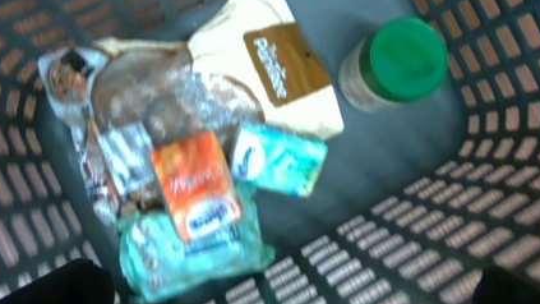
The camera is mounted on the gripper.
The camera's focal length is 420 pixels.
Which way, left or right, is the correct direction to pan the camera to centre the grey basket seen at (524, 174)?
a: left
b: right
b

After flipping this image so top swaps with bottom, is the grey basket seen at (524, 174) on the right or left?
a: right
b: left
a

